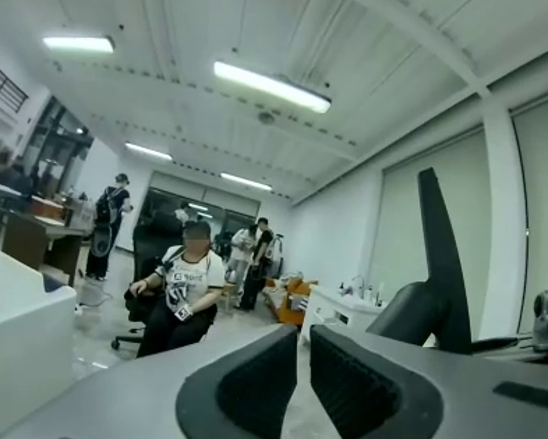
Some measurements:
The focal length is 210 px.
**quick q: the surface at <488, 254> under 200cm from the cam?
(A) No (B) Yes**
(B)

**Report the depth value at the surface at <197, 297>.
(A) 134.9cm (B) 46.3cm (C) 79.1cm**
(A)

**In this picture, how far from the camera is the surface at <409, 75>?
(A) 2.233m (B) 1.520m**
(B)

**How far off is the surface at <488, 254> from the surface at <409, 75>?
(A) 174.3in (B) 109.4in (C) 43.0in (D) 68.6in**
(D)

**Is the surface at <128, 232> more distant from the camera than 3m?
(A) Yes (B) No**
(A)

